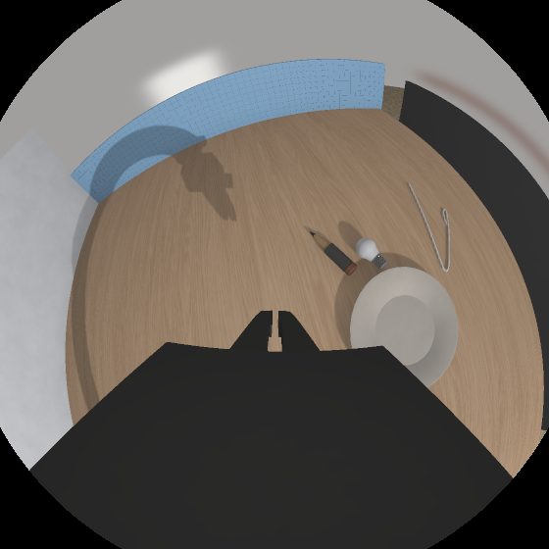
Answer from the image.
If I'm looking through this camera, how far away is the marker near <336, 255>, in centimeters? About 25.1 centimeters.
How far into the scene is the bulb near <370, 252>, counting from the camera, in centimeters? About 23.8 centimeters.
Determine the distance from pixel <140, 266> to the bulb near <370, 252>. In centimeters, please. About 41.4 centimeters.
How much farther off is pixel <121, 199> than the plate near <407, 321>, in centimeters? About 27.4 centimeters.
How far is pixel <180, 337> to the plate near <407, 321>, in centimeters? About 32.3 centimeters.
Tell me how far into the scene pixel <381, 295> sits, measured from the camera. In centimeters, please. About 22.7 centimeters.
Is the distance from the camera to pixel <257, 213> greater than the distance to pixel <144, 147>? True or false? False.
